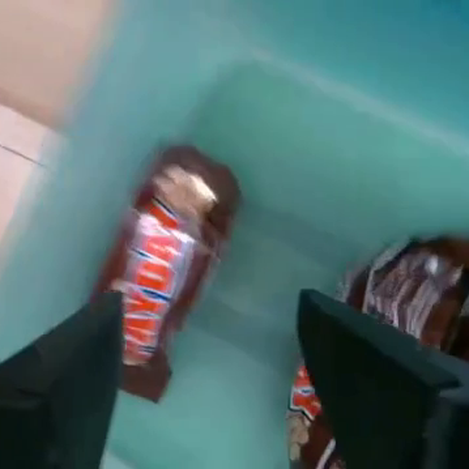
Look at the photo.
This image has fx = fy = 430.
the dark red-and-brown bar @ x=162, y=268 offset from fingertips along pointing direction: 0.034 meters
the dark red-and-brown bar @ x=162, y=268 offset left or right of the fingertips: left 0.016 meters
